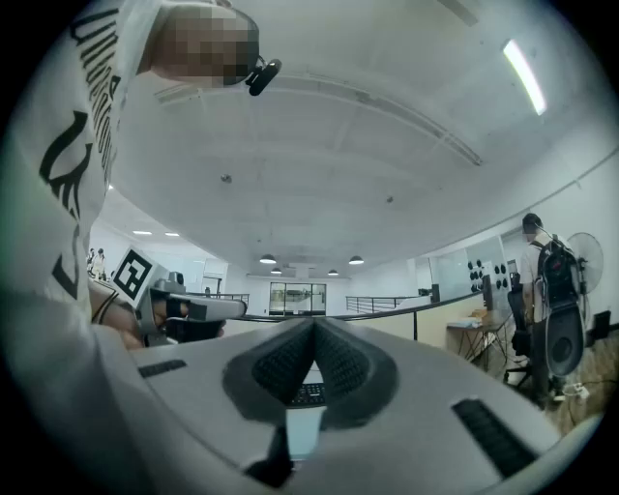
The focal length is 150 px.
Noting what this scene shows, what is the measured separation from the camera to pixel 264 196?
356.5 centimetres

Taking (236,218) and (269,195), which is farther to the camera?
(236,218)

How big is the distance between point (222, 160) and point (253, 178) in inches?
30.17

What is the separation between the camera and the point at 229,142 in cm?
210.8

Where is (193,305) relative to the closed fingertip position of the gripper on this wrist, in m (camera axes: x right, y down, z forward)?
(-0.159, 0.032, 0.049)

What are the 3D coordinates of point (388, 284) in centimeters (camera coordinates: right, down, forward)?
(286.8, 159.0, 522.9)

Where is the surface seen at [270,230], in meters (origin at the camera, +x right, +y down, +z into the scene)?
(-1.624, -0.498, 5.104)

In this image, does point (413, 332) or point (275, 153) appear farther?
point (275, 153)

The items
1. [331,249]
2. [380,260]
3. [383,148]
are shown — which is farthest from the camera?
[331,249]

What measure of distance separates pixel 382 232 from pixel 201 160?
574.0cm

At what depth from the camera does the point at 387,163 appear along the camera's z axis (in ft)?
8.566

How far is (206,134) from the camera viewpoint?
1.852 meters

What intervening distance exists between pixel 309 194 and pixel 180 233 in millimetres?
3149

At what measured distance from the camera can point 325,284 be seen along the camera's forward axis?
767.6cm

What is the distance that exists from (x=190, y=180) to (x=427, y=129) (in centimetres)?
453.8

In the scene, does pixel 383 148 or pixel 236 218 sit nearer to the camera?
pixel 383 148

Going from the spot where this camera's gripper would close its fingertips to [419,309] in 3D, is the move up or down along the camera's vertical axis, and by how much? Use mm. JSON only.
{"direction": "down", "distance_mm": 626}

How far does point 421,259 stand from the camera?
16.123ft

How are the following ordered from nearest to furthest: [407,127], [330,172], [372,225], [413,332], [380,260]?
1. [413,332]
2. [407,127]
3. [330,172]
4. [372,225]
5. [380,260]

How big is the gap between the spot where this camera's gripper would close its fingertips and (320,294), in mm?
7895

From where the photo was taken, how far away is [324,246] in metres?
6.269

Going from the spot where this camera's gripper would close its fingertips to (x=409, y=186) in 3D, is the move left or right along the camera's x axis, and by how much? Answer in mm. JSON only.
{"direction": "right", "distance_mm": 2348}

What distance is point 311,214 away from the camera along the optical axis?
429.4cm

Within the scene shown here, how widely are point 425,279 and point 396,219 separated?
2.644 metres

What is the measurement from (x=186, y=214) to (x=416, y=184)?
17.506 ft

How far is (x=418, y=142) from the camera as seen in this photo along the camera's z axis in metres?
2.012

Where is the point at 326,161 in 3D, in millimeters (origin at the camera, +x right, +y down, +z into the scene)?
(226, -1660, 2684)
